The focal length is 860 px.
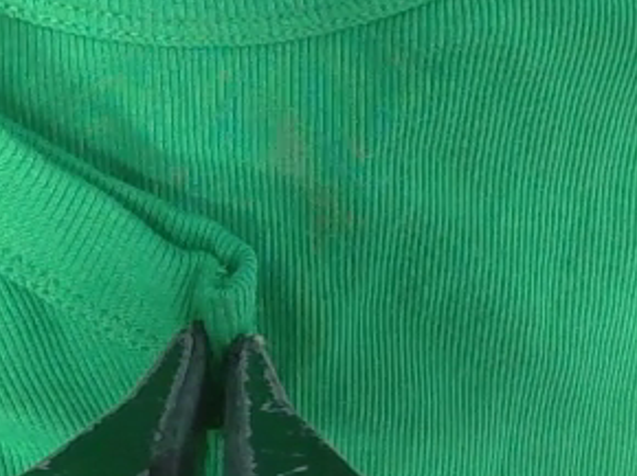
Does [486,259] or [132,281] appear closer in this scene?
[132,281]

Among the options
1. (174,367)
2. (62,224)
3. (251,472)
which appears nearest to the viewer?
(251,472)

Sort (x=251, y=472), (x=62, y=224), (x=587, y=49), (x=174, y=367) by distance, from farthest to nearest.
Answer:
(x=587, y=49) > (x=62, y=224) > (x=174, y=367) > (x=251, y=472)

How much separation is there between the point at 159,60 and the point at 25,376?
2.55 inches

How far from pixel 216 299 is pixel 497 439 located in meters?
0.08

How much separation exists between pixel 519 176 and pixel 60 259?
9.3 centimetres

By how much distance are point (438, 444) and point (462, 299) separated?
34mm

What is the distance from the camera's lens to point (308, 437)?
97mm

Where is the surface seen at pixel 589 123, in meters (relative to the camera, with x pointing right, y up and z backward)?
(0.055, 0.023, -0.179)

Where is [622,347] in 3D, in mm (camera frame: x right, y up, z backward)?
(68, -25, -197)

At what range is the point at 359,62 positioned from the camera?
0.545 ft

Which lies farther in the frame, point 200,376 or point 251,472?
point 200,376

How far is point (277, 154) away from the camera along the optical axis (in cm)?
16.8

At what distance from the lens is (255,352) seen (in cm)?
13.3

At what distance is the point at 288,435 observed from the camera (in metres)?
0.10

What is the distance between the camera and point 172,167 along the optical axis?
16.4cm

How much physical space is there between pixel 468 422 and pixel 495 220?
47 mm

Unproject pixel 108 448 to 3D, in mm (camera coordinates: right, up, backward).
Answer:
(-23, -23, -91)

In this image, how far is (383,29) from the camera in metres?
0.17

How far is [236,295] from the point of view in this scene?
6.36 inches

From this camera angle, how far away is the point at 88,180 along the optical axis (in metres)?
0.16
